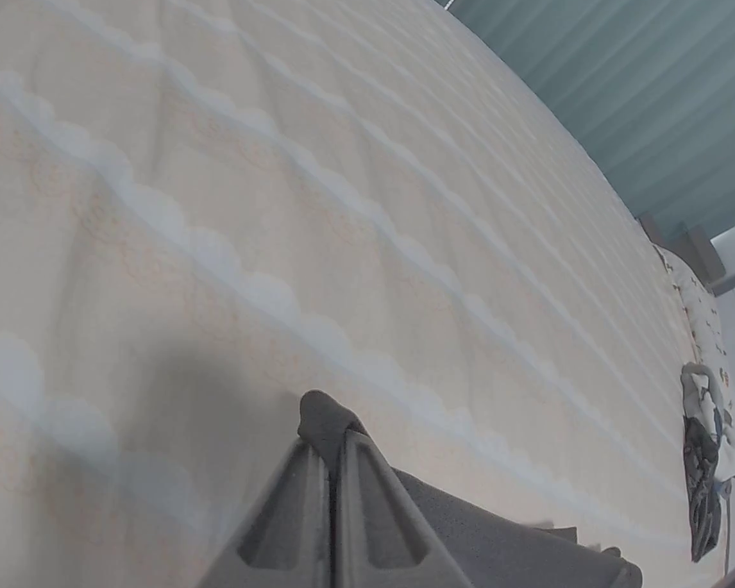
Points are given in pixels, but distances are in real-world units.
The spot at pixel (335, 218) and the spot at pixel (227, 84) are 10.2 cm apart.
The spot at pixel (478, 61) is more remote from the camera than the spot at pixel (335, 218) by 43.1 cm.
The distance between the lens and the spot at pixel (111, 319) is 8.8 cm.
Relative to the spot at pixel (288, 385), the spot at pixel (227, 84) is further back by 3.8 cm.
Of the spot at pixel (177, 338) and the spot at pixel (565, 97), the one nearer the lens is the spot at pixel (177, 338).
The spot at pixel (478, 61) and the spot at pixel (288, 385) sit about 75.6 cm from each other.
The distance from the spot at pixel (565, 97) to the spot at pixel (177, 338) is 158.0 cm.
